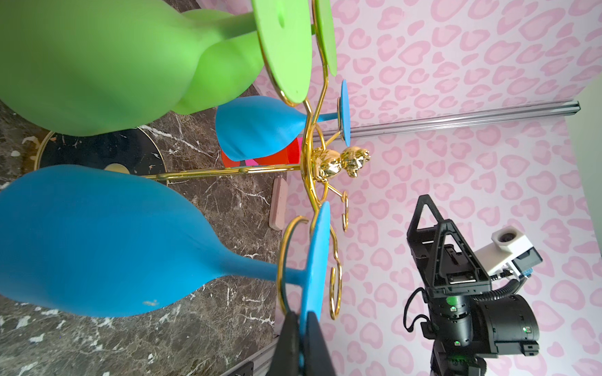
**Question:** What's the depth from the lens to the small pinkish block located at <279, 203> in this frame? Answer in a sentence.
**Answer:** The small pinkish block located at <279, 203> is at a depth of 77.7 cm.

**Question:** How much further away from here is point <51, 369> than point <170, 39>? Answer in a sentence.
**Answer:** The extra depth of point <51, 369> over point <170, 39> is 11.9 cm.

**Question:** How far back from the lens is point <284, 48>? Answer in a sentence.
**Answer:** The distance between the lens and point <284, 48> is 11.0 cm.

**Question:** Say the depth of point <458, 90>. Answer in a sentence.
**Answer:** The depth at point <458, 90> is 73.5 cm.

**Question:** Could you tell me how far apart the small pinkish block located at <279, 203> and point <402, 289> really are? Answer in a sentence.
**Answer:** The actual distance between the small pinkish block located at <279, 203> and point <402, 289> is close to 48.9 cm.

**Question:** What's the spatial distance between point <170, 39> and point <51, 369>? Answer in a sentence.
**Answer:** The 3D distance between point <170, 39> and point <51, 369> comes to 35.1 cm.

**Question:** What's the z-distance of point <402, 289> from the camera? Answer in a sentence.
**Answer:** The distance between the lens and point <402, 289> is 76.9 cm.

